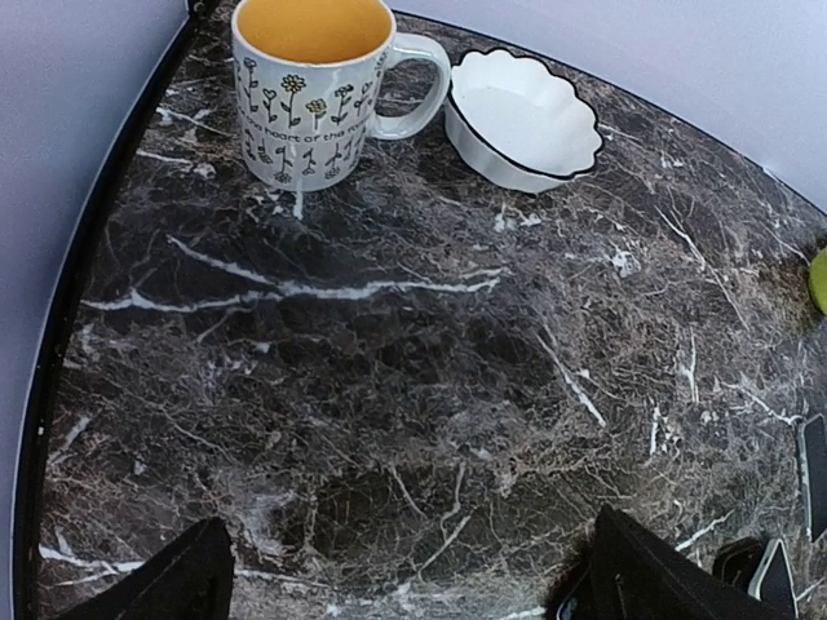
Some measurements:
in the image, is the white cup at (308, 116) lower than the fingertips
no
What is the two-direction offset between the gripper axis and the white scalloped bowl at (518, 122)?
96 mm right, 95 mm up
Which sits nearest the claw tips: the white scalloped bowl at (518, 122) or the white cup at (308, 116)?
the white cup
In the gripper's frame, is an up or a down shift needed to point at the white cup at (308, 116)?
up
